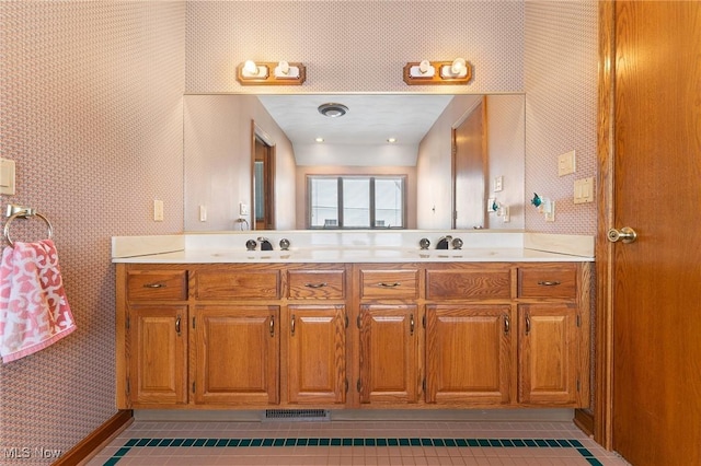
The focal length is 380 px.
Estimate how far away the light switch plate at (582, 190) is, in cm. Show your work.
Endpoints: (584, 178), (584, 203)
True size ≈ 11.9 cm
Size in pixels = 203 − 178 = 25 px
Distance from the camera = focal length × true size ÷ size in pixels = 380 × 11.9 ÷ 25 = 180.9 cm
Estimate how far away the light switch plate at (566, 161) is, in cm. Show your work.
Endpoints: (566, 151), (566, 175)
True size ≈ 11.8 cm
Size in pixels = 175 − 151 = 24 px
Distance from the camera = focal length × true size ÷ size in pixels = 380 × 11.8 ÷ 24 = 186.8 cm
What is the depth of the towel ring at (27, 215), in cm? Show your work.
Endpoints: (3, 228), (53, 228)
True size ≈ 16.2 cm
Size in pixels = 53 − 3 = 50 px
Distance from the camera = focal length × true size ÷ size in pixels = 380 × 16.2 ÷ 50 = 123.1 cm
